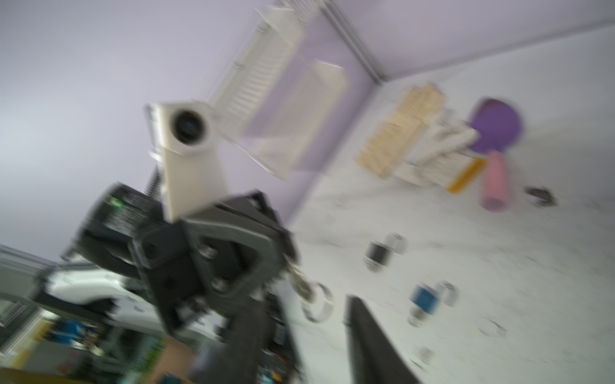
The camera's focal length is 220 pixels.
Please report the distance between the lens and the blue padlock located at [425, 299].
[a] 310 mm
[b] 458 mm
a
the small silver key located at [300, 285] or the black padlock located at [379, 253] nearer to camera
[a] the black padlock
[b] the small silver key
b
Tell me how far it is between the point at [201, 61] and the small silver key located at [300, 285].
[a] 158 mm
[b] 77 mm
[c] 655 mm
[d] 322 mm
c
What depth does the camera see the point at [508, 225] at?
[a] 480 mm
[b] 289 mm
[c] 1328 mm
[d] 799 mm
b
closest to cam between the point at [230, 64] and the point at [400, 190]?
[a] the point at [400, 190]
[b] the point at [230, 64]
a
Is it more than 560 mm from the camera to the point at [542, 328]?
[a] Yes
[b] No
b
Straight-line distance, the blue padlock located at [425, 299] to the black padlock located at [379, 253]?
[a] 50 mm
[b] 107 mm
b
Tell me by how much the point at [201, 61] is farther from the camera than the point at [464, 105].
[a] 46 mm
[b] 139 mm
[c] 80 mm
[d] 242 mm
b
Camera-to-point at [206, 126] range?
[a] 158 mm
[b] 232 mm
a
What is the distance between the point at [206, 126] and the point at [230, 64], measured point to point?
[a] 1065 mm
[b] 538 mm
b
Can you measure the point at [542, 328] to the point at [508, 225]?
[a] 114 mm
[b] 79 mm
a
